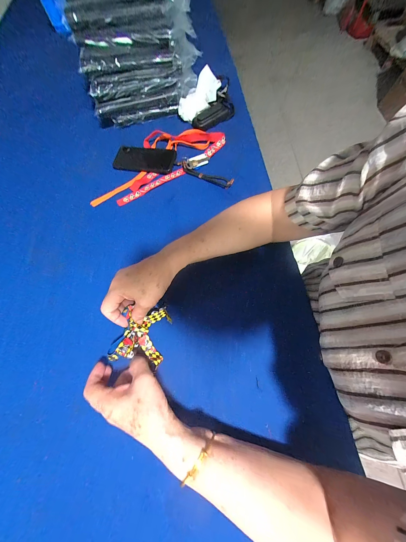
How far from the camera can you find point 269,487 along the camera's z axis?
0.224 metres

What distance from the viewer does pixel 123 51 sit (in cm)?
50.2

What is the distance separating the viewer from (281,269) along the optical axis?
476mm

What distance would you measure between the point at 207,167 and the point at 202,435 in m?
0.561

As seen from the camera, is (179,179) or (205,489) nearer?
(205,489)

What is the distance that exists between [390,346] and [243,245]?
0.238 meters

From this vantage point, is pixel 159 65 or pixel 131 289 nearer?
pixel 131 289

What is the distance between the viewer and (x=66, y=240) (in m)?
0.484

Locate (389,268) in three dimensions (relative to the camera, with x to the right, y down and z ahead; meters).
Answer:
(0.183, -0.003, 0.194)

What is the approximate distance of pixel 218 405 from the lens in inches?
13.21

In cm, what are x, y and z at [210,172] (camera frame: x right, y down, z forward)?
(1.9, -25.7, 51.6)

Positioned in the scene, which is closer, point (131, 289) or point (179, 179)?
point (131, 289)

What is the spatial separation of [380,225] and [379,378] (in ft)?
0.500

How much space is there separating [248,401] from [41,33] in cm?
90.6

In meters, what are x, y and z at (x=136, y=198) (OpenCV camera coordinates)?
(-0.169, -0.186, 0.503)

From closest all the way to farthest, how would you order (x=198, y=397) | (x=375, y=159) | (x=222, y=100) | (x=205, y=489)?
1. (x=375, y=159)
2. (x=205, y=489)
3. (x=198, y=397)
4. (x=222, y=100)

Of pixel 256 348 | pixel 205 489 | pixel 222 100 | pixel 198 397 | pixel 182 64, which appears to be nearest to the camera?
pixel 205 489

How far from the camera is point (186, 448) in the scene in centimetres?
23.2

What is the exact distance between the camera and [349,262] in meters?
0.225

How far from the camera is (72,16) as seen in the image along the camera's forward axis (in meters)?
0.457

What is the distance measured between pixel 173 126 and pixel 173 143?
12.5cm

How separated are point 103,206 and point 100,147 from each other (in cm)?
20.7

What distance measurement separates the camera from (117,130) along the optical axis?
0.603m
